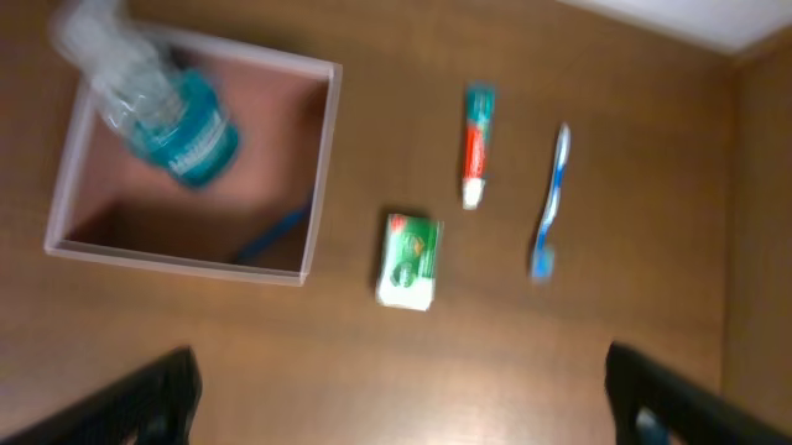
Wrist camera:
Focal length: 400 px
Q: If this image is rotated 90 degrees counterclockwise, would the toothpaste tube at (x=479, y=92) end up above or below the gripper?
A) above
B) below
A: A
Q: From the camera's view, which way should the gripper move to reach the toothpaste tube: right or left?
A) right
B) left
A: A
